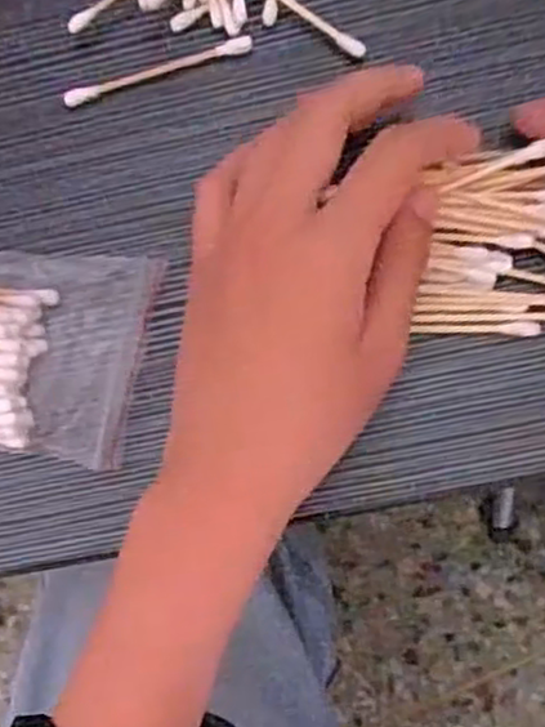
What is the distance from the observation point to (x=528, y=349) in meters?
0.317

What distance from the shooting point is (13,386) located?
0.296 metres

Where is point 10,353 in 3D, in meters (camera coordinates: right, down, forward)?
(-0.090, -0.002, 0.299)

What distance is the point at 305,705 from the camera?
1.312 feet

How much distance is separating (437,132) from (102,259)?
0.395ft

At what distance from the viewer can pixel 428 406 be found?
318 mm

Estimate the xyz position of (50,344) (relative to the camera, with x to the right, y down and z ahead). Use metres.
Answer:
(-0.080, -0.006, 0.316)

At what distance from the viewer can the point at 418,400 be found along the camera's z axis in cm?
31.8

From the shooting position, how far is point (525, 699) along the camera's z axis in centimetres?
75.0

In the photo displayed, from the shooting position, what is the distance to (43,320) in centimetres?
31.8

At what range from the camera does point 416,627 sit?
0.767 metres

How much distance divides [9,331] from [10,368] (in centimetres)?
1.3

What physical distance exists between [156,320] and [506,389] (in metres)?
0.123

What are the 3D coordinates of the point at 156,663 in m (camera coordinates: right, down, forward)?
(-0.035, 0.090, 0.254)

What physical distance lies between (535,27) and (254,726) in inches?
11.62

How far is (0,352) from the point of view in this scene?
0.983ft
